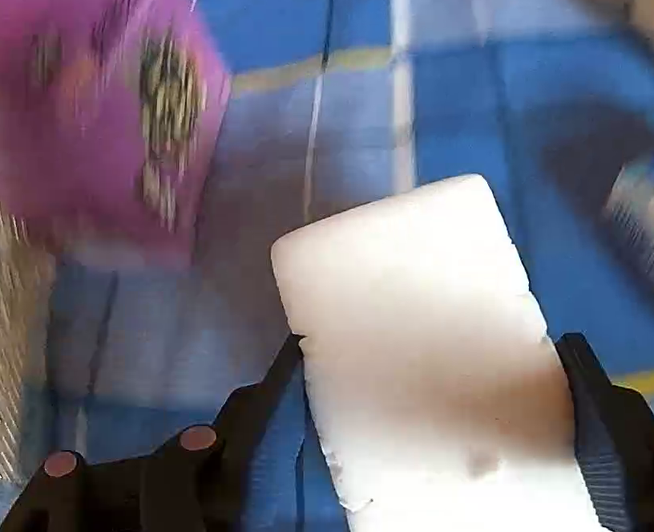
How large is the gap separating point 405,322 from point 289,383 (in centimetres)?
3.0

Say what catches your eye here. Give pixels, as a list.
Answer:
- purple carton (70, 67)

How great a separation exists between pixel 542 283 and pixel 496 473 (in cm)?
9.1

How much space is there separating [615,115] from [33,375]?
1.043ft

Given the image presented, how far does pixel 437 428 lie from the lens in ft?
0.336

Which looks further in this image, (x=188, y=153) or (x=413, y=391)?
(x=188, y=153)

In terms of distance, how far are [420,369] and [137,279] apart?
16.9cm

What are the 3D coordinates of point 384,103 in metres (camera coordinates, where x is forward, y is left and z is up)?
(0.221, -0.026, 0.076)

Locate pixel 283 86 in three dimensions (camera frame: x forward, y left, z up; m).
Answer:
(0.247, 0.026, 0.093)

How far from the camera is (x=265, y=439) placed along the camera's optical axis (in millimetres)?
86

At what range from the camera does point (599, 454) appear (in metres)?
0.078

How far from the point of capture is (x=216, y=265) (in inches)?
8.59

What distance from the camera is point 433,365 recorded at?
0.106 m

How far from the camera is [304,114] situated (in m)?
0.235

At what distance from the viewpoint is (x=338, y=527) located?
0.527 ft

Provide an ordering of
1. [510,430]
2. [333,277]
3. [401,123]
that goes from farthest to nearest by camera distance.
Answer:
1. [401,123]
2. [333,277]
3. [510,430]

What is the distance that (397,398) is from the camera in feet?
0.350

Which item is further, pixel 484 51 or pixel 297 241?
pixel 484 51
